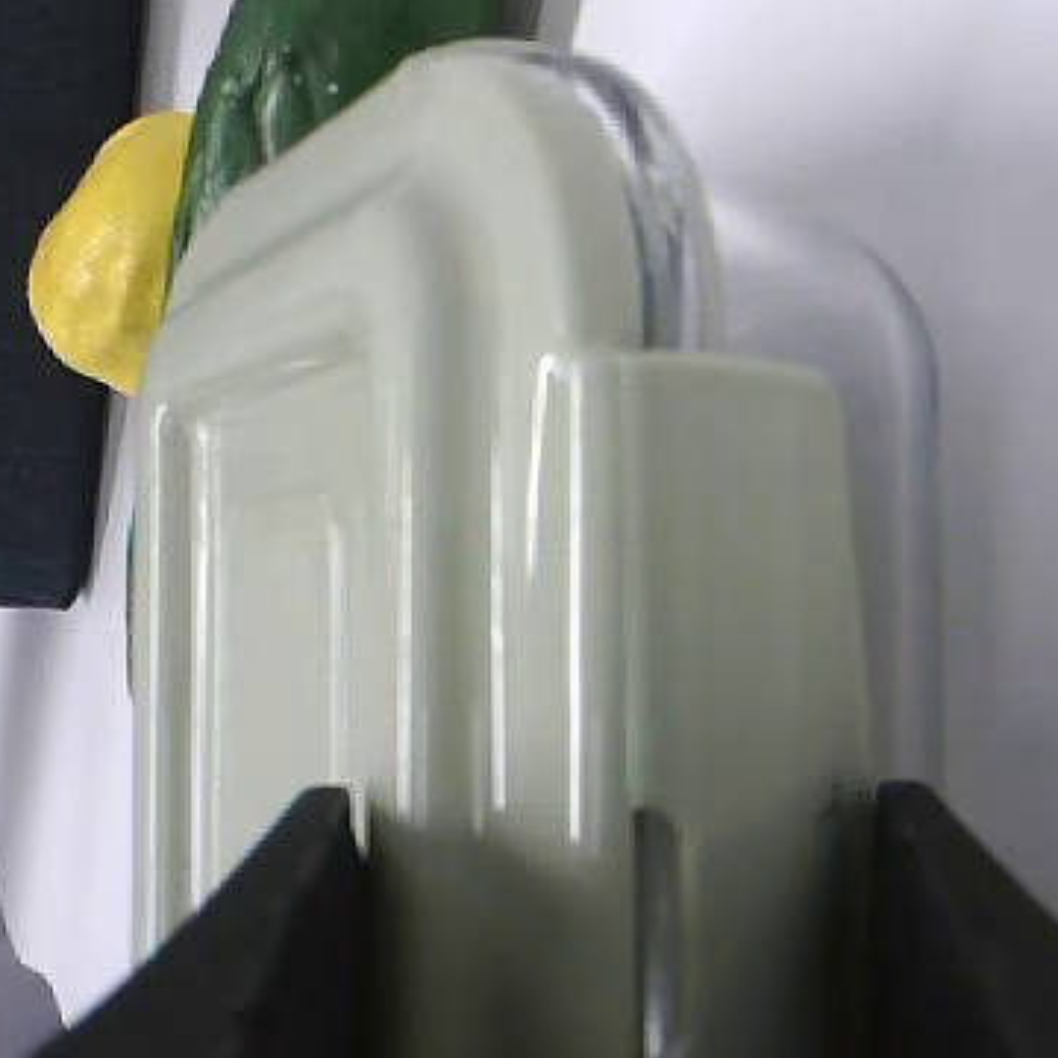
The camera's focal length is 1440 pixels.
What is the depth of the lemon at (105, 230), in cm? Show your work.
Physical span ≈ 4.9 cm
Endpoints: (82, 370), (123, 126)
Span in pixels = √((123 - 82)² + (370 - 126)²) = 247 px
Depth = focal length · physical span / span in pixels = 1440 · 4.9 / 247 = 28.6 cm
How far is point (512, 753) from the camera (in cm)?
9.9
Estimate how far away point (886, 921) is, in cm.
10.3
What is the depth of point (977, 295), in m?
0.145
